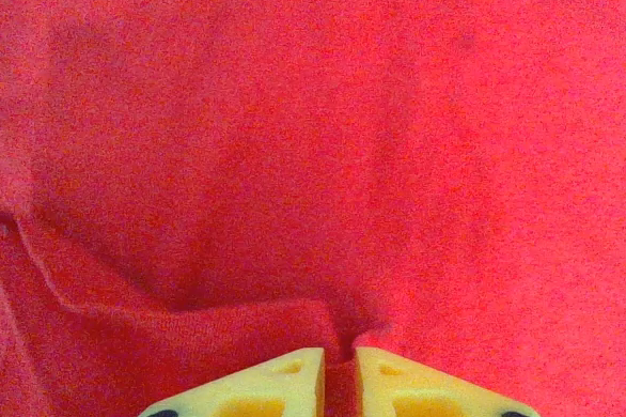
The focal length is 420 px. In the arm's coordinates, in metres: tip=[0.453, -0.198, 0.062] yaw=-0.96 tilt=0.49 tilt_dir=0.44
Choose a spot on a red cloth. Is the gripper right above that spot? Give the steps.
Red cloth: pixel (256, 158)
Where the gripper would land: (330, 336)
Gap right in the picture ~ -0.023 m
Gap up in the picture ~ 0.053 m
Picture right, in the arm's axes = (cos(yaw), sin(yaw)) = (cos(-0.96), sin(-0.96)) = (0.574, -0.819)
Picture up, in the arm's axes = (-sin(yaw), cos(yaw)) = (0.819, 0.574)
Move = gap right * picture right + gap up * picture up = -0.023 * (0.574, -0.819) + 0.053 * (0.819, 0.574) = (0.030, 0.049) m
Target = tip + move = (0.453, -0.198) + (0.030, 0.049) = (0.483, -0.149) m
Length of the move = sqrt(0.030**2 + 0.049**2) = 0.057 m
Lined up (within 0.02 m)? 0.057 >= 0.02, so no
